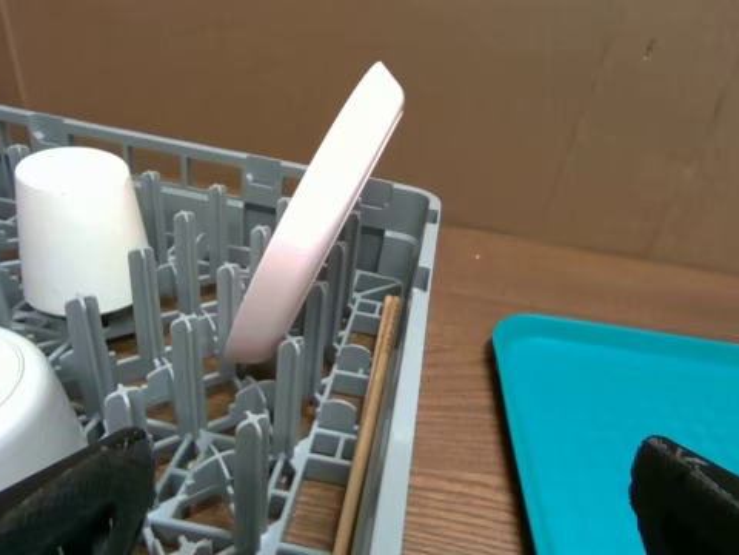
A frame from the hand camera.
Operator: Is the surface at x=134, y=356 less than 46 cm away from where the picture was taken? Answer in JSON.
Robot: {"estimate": true}
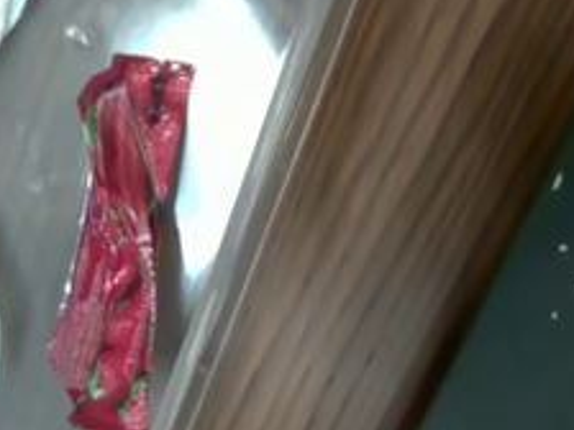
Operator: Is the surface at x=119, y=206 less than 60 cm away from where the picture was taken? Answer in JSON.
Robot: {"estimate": true}
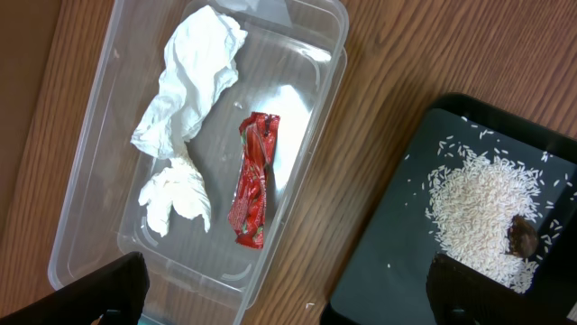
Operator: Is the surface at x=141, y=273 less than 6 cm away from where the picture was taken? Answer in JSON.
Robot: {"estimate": false}
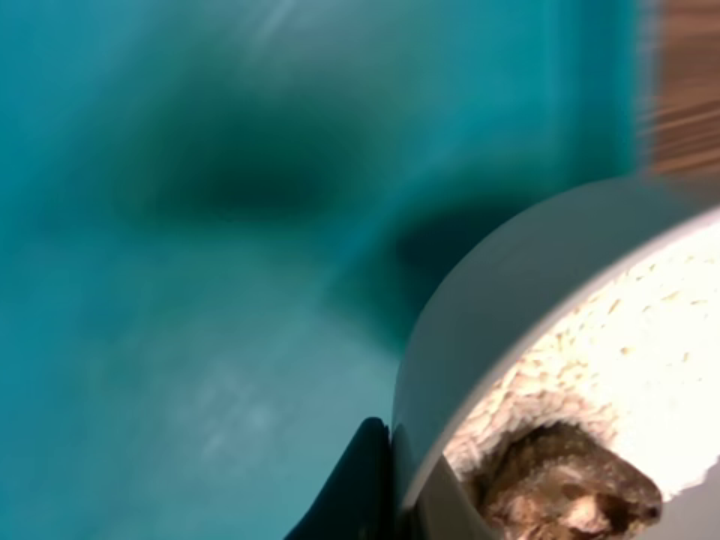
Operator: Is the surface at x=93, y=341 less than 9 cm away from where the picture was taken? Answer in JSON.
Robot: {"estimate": false}
